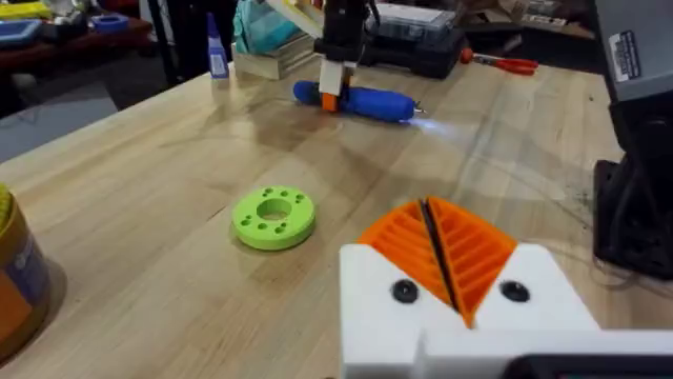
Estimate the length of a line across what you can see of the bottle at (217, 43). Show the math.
True size: about 9.7 cm
Edges: (216, 25), (219, 78)
Apparent size = sqrt((219 - 216)^2 + (78 - 25)^2) = 53 px
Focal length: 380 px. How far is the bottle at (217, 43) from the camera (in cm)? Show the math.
Depth = focal length * true size / apparent size = 380 * 9.7 / 53 = 69.5 cm
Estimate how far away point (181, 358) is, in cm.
30.2
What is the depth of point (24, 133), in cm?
123.2
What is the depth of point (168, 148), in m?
0.548
